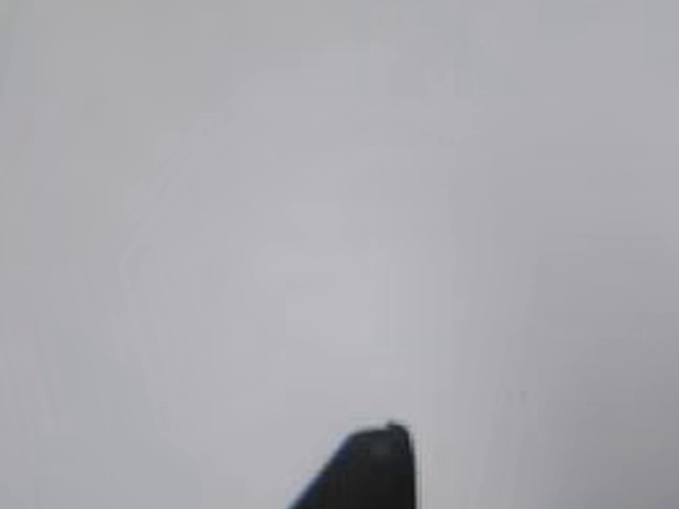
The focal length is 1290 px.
Operator: Estimate depth: the spot at pixel 166,436. Roughly is fine. Answer in a sentence.
Robot: The spot at pixel 166,436 has a depth from the camera of 0.40 m.
Operator: How far does the spot at pixel 446,282 lie from the point of view of this shot? Roughly is fine. Answer in a sentence.
Robot: The depth of the spot at pixel 446,282 is 0.39 m.
Operator: Is the gap between the camera and the spot at pixel 614,371 smaller than 0.8 m? Write 1 for yes and 0 for no.
Robot: 1
Operator: How far away does the spot at pixel 475,226 sit from the point where this was shot? Roughly is fine. Answer in a sentence.
Robot: The camera sees the spot at pixel 475,226 at a depth of 0.40 m.
Operator: What's the depth of the spot at pixel 407,313 in this frame? Roughly is fine. Answer in a sentence.
Robot: From the viewpoint of this photo, the spot at pixel 407,313 is 0.39 m away.
Operator: how far away is the spot at pixel 93,261 from the camera in this shot
Roughly is fine. Answer in a sentence.
Robot: From the viewpoint of this photo, the spot at pixel 93,261 is 0.42 m away.
Operator: Work out how far the spot at pixel 426,287 is from the camera's viewpoint. Roughly is fine. Answer in a sentence.
Robot: In camera coordinates, the spot at pixel 426,287 has a depth of 0.40 m.
Operator: need distance the spot at pixel 475,226 to the spot at pixel 407,313
Roughly is fine. Answer in a sentence.
Robot: Between the spot at pixel 475,226 and the spot at pixel 407,313, the distance is 0.03 m.
